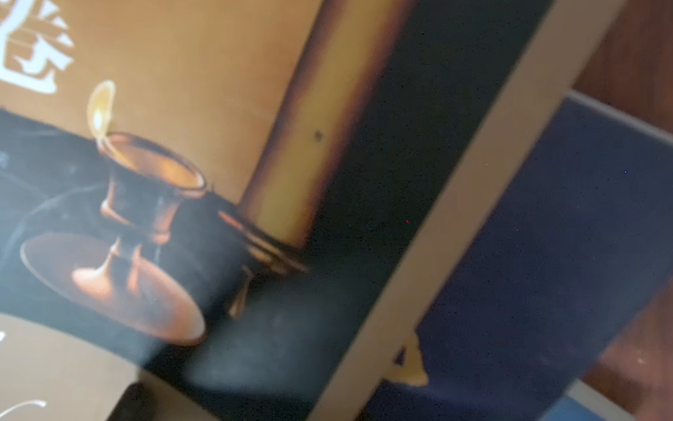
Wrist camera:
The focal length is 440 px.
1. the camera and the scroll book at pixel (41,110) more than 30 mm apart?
Yes
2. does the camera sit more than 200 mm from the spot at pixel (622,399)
No
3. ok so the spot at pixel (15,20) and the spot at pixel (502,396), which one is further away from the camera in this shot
The spot at pixel (502,396)
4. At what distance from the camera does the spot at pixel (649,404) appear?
114 mm
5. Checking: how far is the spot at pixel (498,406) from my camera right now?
101 mm
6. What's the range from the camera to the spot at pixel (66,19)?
57 mm
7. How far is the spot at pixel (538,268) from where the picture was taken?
89 mm
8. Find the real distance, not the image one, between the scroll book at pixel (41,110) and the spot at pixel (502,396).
100 mm
